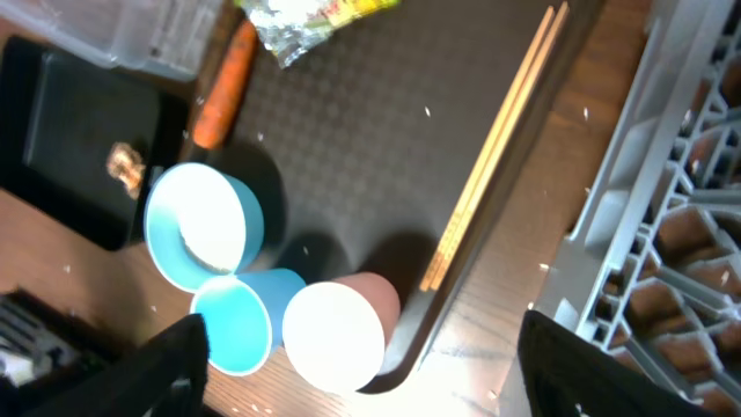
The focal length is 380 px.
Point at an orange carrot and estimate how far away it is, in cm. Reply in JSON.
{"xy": [214, 121], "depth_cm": 36.3}
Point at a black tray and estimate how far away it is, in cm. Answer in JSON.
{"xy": [353, 163], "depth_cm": 34.0}
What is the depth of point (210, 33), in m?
0.39
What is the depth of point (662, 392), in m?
0.06
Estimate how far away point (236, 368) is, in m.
0.29
